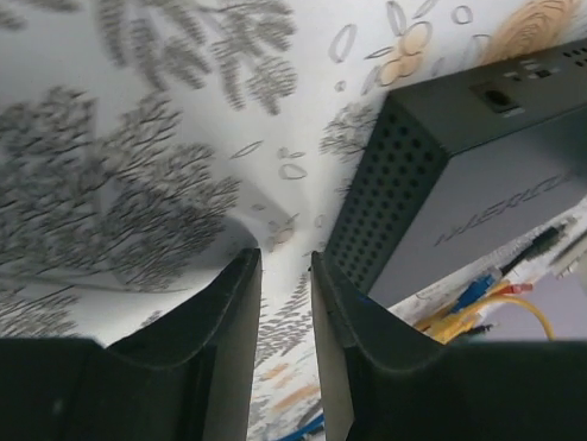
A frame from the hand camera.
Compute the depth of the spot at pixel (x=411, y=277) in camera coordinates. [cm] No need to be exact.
Around 18 cm

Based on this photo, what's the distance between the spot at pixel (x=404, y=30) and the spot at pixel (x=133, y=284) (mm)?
Around 94 mm

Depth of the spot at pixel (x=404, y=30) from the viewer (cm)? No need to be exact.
Around 10 cm

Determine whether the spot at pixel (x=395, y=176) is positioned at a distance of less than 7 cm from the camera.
No

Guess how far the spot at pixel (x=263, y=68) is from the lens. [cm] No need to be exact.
Around 9 cm

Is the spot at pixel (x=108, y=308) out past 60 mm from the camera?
Yes

